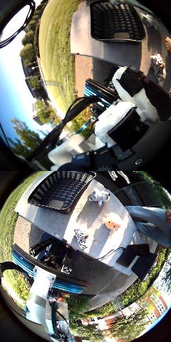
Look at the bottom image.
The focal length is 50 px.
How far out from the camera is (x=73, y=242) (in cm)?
39.0

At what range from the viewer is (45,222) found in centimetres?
27.9

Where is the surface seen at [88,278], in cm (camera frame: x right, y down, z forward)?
(7.7, 58.0, 134.5)

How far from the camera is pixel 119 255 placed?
0.541m

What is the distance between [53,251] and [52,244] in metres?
0.071

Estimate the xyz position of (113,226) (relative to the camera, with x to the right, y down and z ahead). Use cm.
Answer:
(19.2, -20.3, 29.9)

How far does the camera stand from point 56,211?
0.845ft

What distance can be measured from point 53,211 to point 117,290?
3409mm

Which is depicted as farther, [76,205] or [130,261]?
[130,261]

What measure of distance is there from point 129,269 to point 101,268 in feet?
2.097

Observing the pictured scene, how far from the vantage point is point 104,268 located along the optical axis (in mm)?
1293

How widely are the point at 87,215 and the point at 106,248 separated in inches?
12.51

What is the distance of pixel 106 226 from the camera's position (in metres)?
0.330

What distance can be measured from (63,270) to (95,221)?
1.309ft

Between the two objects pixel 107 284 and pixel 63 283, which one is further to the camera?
pixel 107 284

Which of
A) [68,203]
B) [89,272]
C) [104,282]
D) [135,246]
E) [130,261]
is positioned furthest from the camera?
[104,282]

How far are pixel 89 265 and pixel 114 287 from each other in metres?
1.816

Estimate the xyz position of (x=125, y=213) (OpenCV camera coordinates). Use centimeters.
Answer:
(39.1, -40.1, 32.9)

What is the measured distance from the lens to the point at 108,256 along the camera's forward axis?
521 mm

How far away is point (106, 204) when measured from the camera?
279 mm

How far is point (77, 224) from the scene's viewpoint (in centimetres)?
32.8

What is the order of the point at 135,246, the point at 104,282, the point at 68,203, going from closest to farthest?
the point at 68,203 < the point at 135,246 < the point at 104,282

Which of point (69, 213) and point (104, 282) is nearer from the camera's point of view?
point (69, 213)
